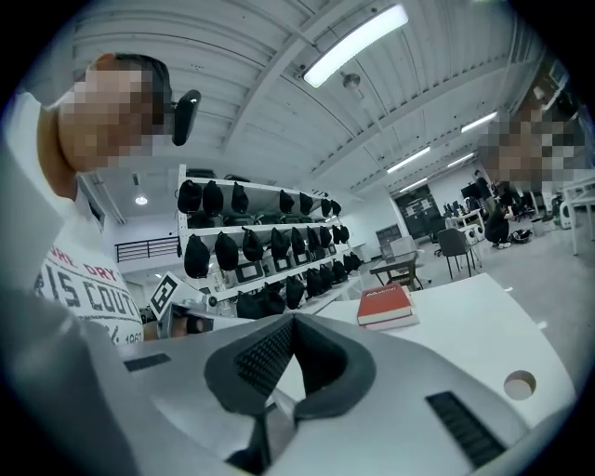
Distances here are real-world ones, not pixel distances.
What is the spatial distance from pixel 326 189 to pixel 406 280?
2802mm

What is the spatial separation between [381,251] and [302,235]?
160.82 inches

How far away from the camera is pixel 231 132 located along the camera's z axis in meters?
1.31

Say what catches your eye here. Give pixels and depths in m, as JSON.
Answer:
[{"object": "red book", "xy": [385, 304], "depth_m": 0.396}]

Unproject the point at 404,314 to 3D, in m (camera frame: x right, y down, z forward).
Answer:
(0.312, 0.211, 0.322)

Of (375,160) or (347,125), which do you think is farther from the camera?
(375,160)

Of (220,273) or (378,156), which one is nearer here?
(220,273)

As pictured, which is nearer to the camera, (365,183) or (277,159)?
(277,159)

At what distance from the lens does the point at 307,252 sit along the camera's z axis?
1.59m

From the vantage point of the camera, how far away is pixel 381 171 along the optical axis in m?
3.47

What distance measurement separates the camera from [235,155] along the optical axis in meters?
1.86

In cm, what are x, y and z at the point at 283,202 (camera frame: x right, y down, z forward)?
(-13.7, -38.1, 130.6)

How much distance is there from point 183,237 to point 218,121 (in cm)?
153.8

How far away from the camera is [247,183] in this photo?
1.14m

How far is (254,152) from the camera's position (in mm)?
1934

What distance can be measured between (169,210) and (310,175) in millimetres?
3167

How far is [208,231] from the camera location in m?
0.81

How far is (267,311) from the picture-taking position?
33.15 inches
